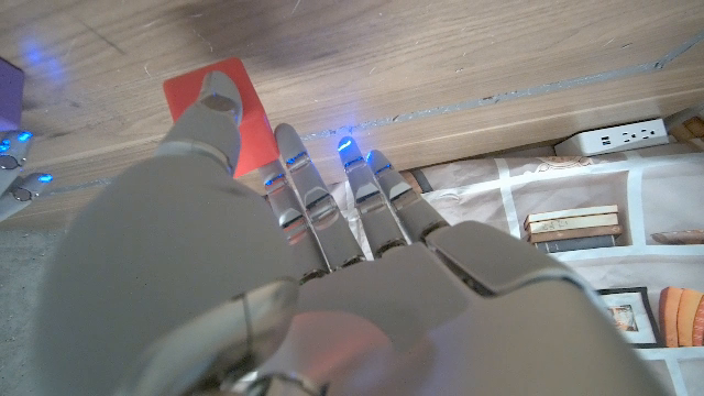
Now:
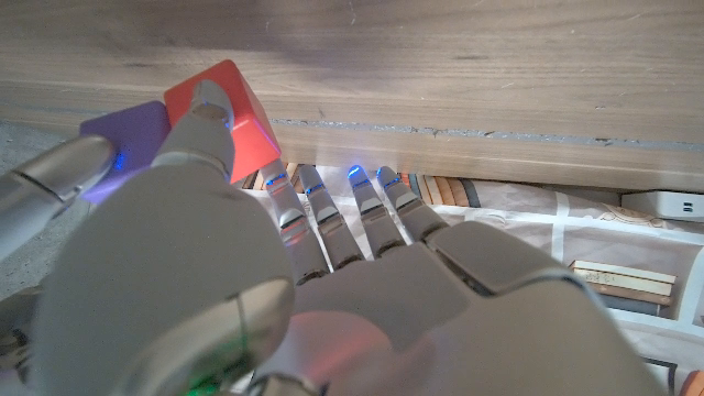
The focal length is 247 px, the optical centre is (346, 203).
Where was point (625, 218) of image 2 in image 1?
[557, 164]
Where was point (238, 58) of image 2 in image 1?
[141, 105]
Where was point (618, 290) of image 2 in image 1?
[574, 232]
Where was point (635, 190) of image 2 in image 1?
[562, 139]
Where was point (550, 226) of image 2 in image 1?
[498, 190]
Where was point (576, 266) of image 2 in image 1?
[531, 221]
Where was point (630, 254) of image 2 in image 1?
[573, 196]
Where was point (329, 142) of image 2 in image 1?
hidden
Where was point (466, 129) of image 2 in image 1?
[374, 119]
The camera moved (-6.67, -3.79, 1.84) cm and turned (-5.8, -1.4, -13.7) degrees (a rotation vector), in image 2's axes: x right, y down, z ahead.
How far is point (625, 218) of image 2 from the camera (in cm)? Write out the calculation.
Same point in image 1: (557, 164)
Lens distortion: small
Corrected for the turn = (557, 164) rotated by (5.8, 1.4, 13.7) degrees = (576, 191)
Disparity in x = 576 − 625 = -49 px
Pixels from centre = 576 − 346 = 230 px
Depth = (focal length × move right − pixels from centre × move ahead) / disparity = (247 × (-6.67) − 230 × 1.84) / (-49) = (-1647.49 − 423.2) / (-49) = -2070.69 / (-49) = 42.3 cm
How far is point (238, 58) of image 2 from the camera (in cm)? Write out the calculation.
Same point in image 1: (141, 105)
Lens distortion: small, but non-square pixels can throw off triangulation
Depth ≈ 19.9 cm
